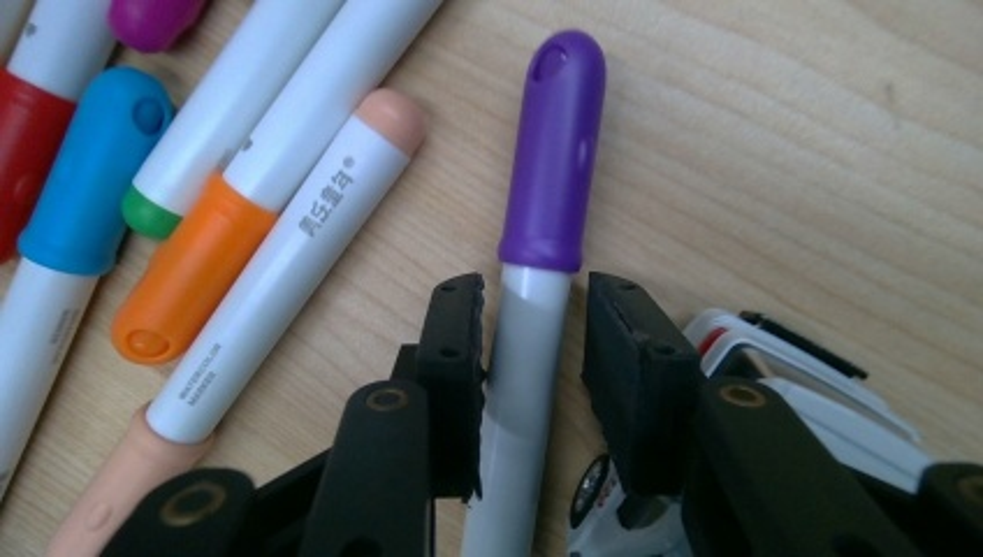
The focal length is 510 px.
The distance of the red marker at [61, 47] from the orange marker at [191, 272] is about 6 cm.
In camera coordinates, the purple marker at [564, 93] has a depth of 10 cm.
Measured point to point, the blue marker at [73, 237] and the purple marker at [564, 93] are 11 cm apart.
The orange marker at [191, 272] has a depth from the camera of 11 cm.
